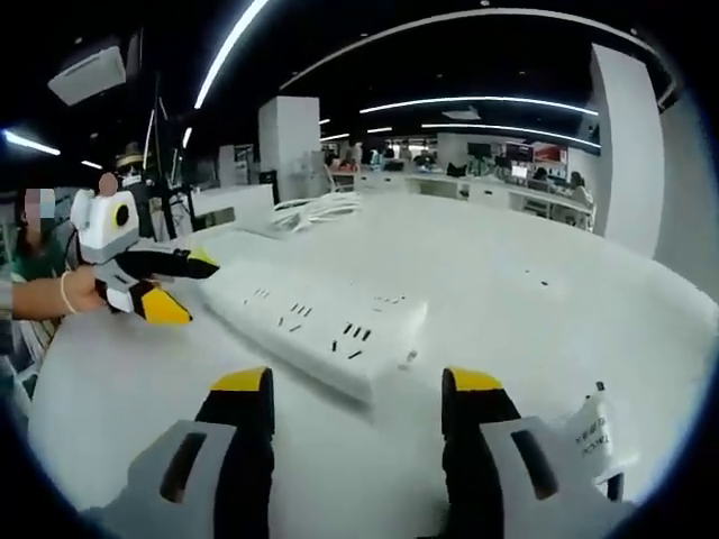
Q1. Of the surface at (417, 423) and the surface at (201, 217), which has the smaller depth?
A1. That would be the surface at (417, 423).

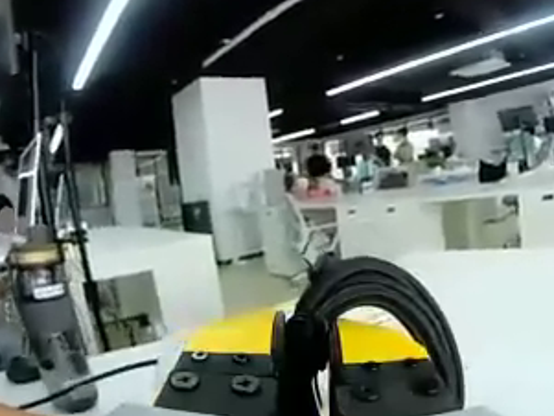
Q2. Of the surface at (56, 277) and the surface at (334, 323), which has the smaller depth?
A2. That would be the surface at (334, 323).

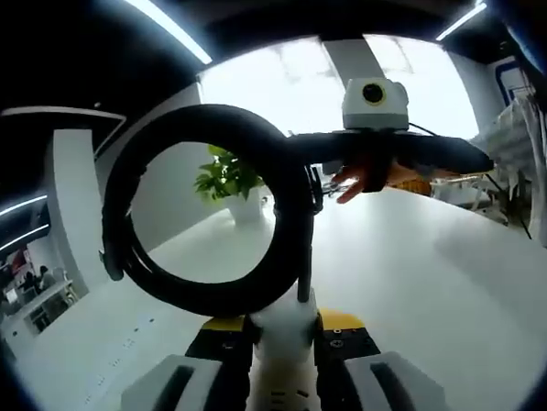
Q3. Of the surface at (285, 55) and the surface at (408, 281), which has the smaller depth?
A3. That would be the surface at (408, 281).

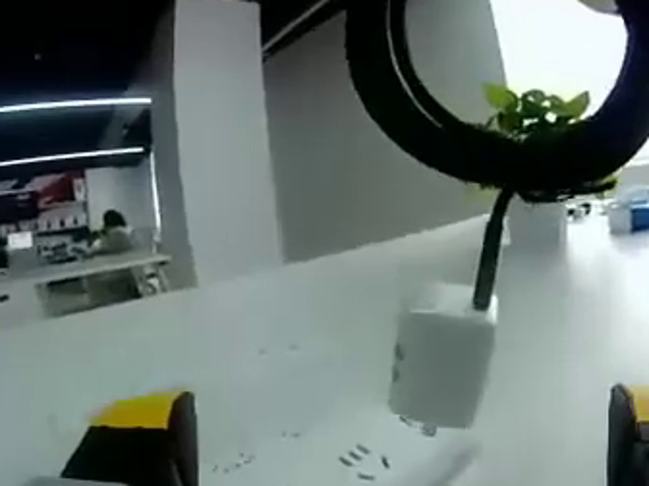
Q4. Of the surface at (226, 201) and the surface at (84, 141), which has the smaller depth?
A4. That would be the surface at (226, 201).

